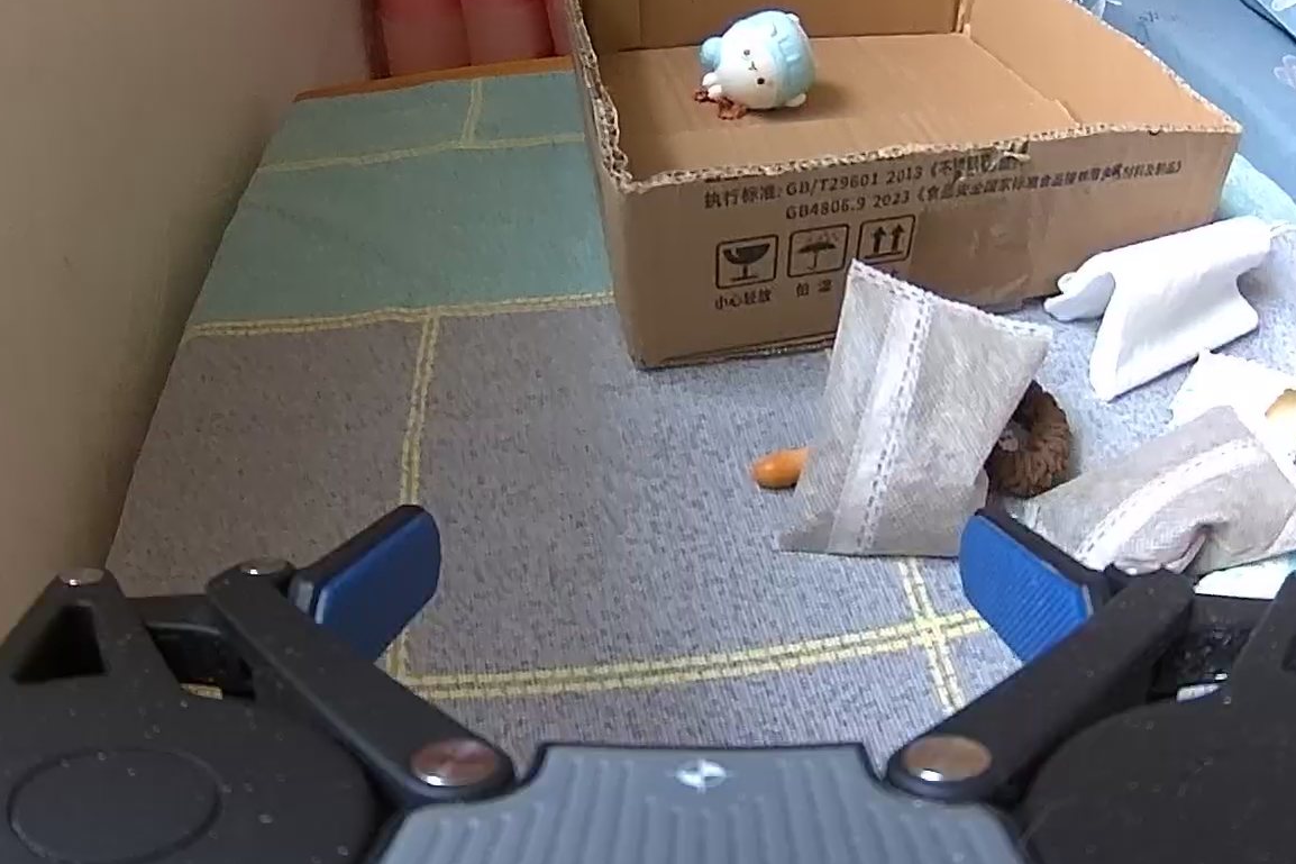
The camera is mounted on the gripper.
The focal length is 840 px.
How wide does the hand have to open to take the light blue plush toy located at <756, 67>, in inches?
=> roughly 2.0 inches
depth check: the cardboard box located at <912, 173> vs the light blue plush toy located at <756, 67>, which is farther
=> The light blue plush toy is further.
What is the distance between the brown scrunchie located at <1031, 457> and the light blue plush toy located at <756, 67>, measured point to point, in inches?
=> roughly 8.5 inches
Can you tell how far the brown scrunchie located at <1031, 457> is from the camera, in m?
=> Roughly 0.239 metres.
